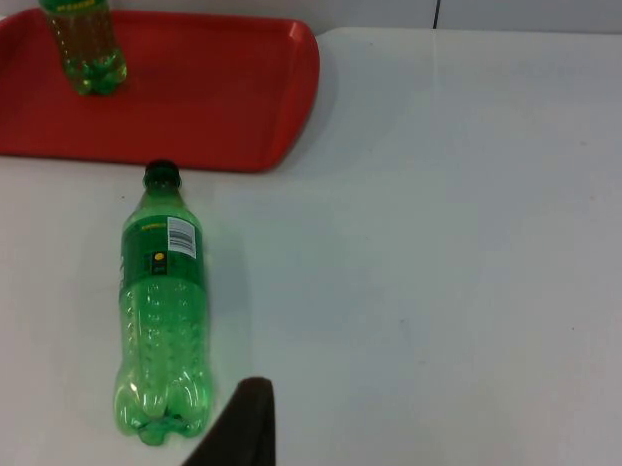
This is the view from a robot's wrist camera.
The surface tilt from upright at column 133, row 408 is 49 deg.
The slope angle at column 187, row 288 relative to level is 47 deg.
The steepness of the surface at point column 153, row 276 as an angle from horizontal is 5 deg.
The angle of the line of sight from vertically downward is 42 deg.
